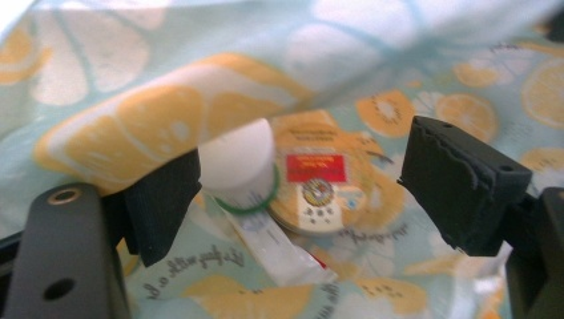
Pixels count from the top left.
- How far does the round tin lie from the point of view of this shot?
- Roughly 0.18m from the viewpoint.
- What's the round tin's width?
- Approximately 0.06m.
